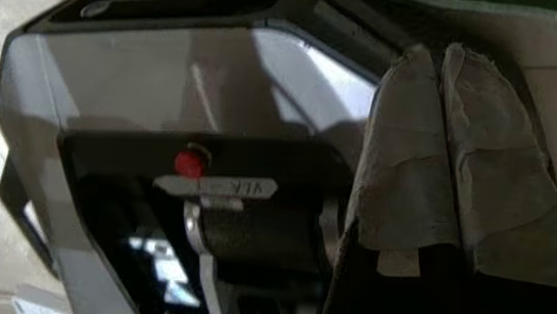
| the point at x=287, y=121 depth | 21.9in |
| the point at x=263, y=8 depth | 20.5in |
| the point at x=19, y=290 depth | 58.2in |
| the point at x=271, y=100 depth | 21.5in |
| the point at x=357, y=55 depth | 20.2in |
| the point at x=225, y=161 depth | 24.1in |
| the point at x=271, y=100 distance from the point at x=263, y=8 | 2.9in |
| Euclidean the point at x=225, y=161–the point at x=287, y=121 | 3.3in |
